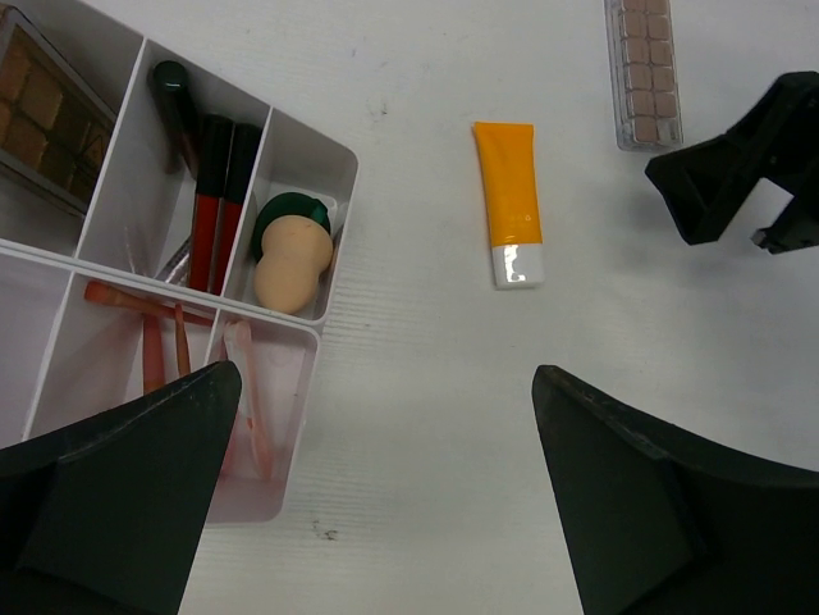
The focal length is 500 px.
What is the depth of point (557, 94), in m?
0.369
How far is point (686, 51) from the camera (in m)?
0.403
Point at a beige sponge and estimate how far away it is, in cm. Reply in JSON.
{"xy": [291, 263], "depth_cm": 25.0}
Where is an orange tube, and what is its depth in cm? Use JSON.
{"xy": [509, 205], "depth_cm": 33.3}
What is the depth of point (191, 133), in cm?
24.2
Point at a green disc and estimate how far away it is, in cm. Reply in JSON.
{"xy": [305, 209], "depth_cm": 28.0}
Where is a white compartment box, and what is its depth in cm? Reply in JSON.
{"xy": [328, 160], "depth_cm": 26.7}
